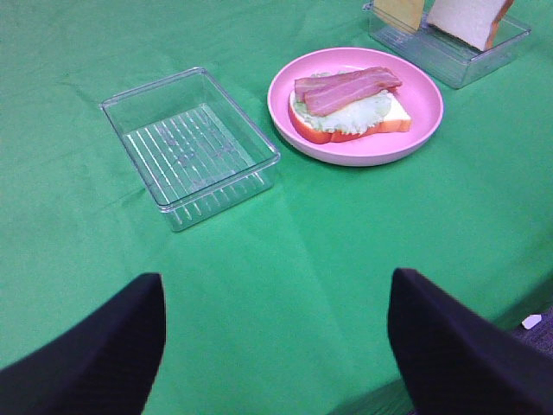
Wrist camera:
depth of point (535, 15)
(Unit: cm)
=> 70.2 cm
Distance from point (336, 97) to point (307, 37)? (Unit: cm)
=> 20.1 cm
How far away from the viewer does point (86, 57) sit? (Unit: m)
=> 0.648 m
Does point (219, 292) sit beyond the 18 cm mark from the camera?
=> yes
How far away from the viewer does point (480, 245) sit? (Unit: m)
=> 0.421 m
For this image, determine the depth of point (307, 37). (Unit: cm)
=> 67.3 cm
